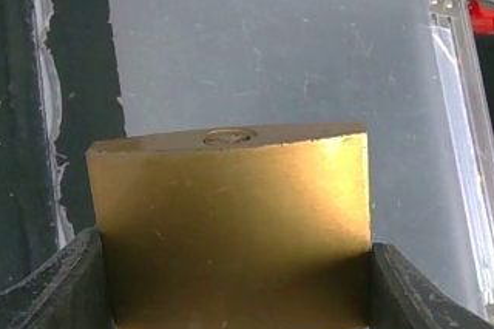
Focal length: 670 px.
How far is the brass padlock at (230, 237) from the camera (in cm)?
13.6
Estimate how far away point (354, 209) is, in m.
0.136
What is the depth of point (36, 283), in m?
0.111
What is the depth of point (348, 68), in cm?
62.0
